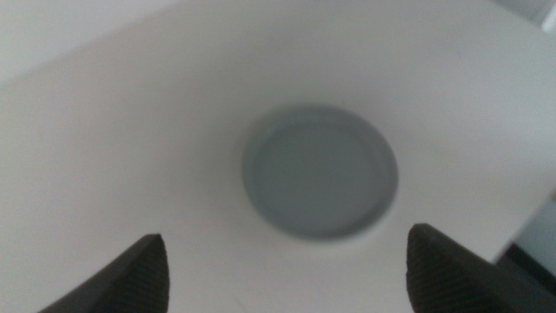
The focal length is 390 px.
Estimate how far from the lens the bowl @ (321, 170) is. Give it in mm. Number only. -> 470
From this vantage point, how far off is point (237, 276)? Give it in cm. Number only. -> 40.2
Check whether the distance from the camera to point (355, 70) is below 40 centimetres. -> no
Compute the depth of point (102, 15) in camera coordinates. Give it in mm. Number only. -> 588
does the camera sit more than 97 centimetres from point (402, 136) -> no
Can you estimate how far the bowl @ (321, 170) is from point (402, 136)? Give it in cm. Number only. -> 12.3
